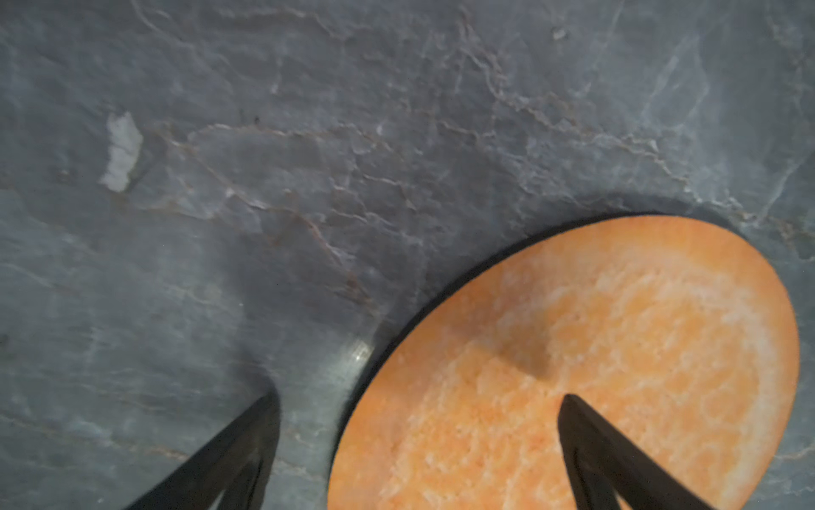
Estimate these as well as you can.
end effector lateral offset to the orange coaster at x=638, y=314 = Right by 8cm.
distance camera to the orange coaster = 10cm.
